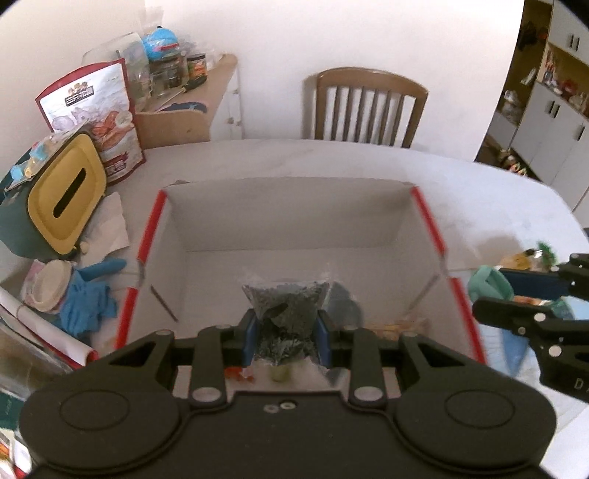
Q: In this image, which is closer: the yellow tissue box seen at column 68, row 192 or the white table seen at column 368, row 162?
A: The yellow tissue box.
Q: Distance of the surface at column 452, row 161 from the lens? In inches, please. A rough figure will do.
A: 20 inches.
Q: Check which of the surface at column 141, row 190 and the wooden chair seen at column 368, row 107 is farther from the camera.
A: The wooden chair seen at column 368, row 107.
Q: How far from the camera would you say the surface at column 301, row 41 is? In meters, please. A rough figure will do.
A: 0.81 meters.
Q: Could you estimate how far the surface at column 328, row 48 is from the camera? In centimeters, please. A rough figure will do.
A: 84 centimeters.
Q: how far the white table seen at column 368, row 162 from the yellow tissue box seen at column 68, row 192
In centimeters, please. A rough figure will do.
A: 51 centimeters.
